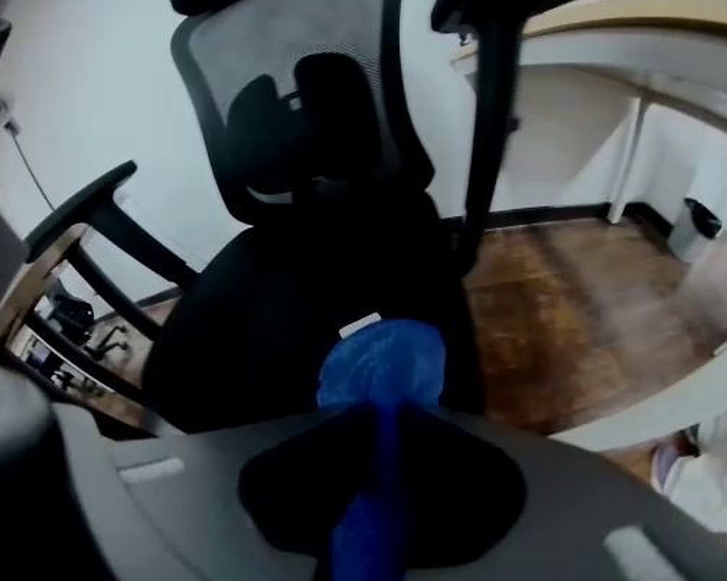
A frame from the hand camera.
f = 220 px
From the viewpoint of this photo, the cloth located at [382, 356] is 11 cm away.
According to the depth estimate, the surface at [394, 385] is 11 cm from the camera.
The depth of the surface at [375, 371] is 11 cm.
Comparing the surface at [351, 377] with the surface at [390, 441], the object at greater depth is the surface at [351, 377].
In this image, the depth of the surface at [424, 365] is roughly 11 cm.
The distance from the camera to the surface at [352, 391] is 11 cm.
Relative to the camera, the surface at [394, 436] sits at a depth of 10 cm.
